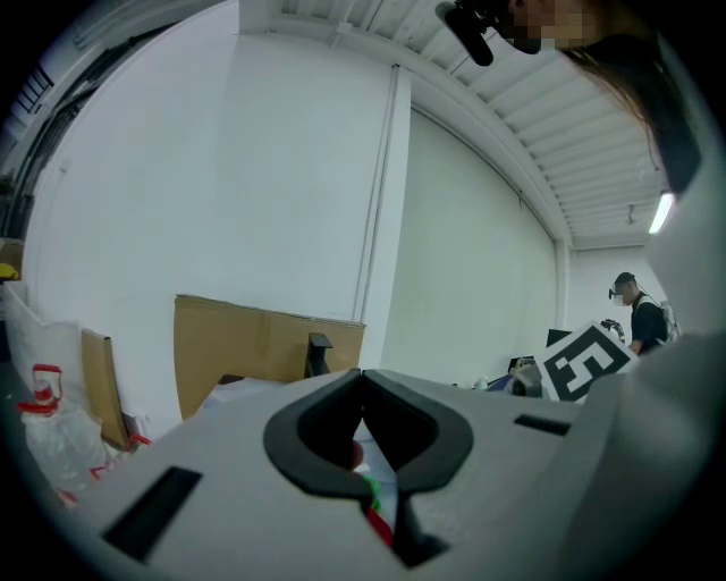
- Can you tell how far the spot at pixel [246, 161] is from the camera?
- about 0.442 metres
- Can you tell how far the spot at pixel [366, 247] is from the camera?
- about 0.592 metres
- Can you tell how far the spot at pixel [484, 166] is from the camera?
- about 1.232 metres
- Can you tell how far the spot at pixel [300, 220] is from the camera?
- about 0.518 metres
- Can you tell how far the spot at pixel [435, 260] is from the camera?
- about 0.926 metres
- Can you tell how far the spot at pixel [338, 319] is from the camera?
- about 0.560 metres
